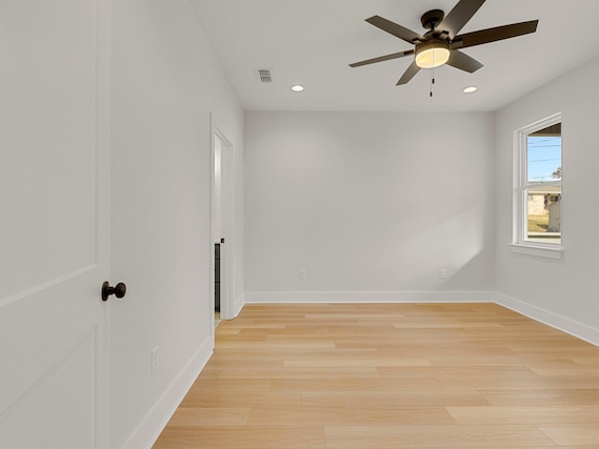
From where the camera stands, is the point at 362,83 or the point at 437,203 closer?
the point at 362,83

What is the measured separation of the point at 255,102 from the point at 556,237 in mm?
3814

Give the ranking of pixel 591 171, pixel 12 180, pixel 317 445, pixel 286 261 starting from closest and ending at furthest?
pixel 12 180 → pixel 317 445 → pixel 591 171 → pixel 286 261

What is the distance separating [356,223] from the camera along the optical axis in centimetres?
460

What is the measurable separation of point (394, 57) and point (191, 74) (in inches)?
58.4

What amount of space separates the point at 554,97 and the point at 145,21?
398 centimetres

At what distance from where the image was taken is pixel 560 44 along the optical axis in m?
2.85

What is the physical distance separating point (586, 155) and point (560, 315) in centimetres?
164

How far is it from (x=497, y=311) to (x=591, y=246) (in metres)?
1.36

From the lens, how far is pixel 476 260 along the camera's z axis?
4.64 meters

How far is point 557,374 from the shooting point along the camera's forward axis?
8.11 ft

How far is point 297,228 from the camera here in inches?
180

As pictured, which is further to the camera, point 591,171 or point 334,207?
point 334,207

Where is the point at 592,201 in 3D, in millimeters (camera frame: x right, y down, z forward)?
(2717, -215, 3128)

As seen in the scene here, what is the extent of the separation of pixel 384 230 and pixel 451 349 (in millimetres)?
1957

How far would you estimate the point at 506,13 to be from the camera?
238cm

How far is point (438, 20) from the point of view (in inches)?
94.9

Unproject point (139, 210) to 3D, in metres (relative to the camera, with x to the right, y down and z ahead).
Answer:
(-0.75, -0.06, 1.59)

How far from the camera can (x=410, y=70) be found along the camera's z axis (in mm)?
2672

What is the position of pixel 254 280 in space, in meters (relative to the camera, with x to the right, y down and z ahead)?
(-0.61, 0.76, 4.57)

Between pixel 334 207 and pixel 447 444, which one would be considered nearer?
pixel 447 444

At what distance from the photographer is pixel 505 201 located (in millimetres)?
4414

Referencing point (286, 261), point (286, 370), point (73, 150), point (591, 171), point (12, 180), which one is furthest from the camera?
point (286, 261)
